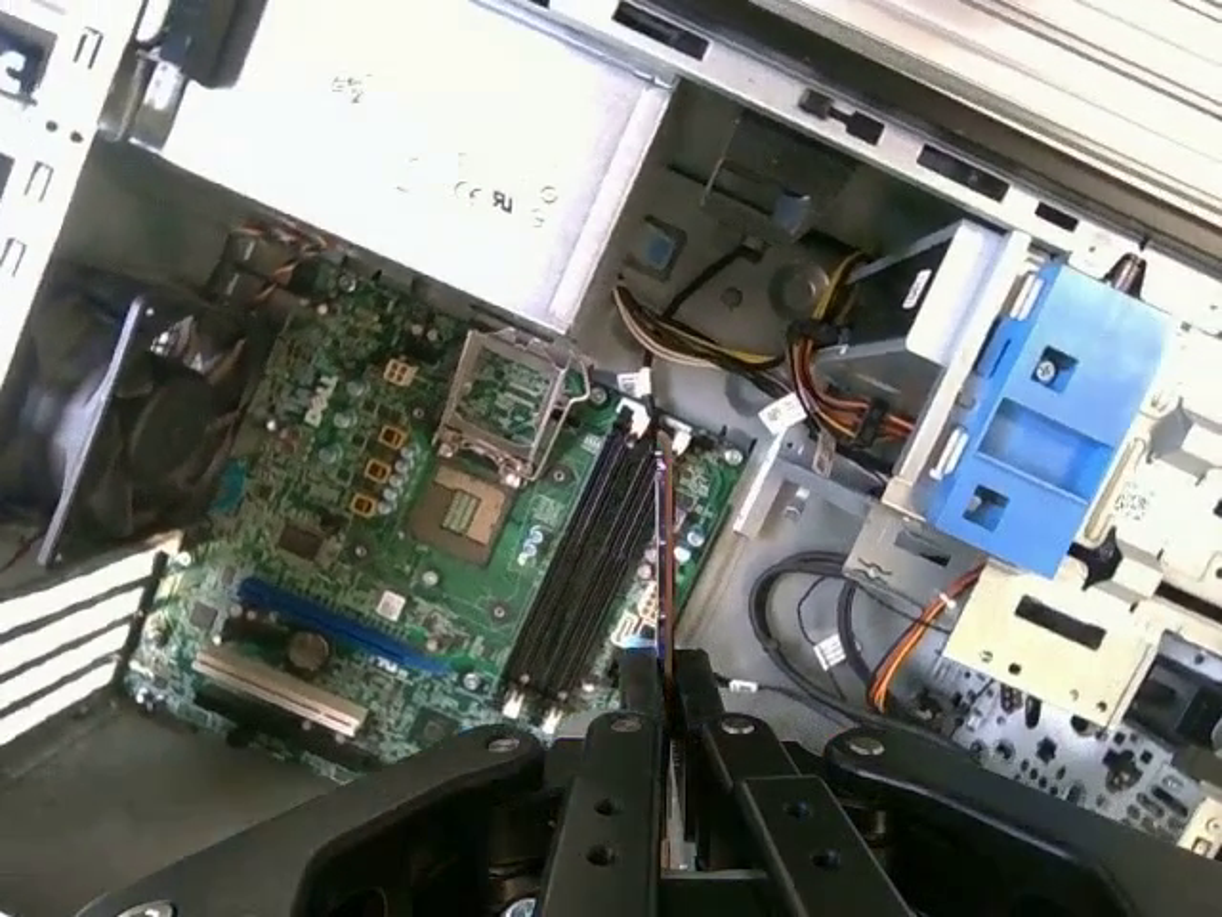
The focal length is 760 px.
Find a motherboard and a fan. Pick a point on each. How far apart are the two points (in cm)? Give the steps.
Motherboard: pixel (422, 562), depth ≈ 37.4 cm
Fan: pixel (134, 377), depth ≈ 23.7 cm
Offset in the image plane ≈ 9.5 cm
Depth offset = 37.4 - 23.7 = 13.7 cm
Straight-line distance = √(offset in the image plane² + depth offset²) = √(9.5² + 13.7²) = 16.7 cm
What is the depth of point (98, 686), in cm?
37.1
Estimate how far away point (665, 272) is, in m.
0.367
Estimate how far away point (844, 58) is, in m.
0.199
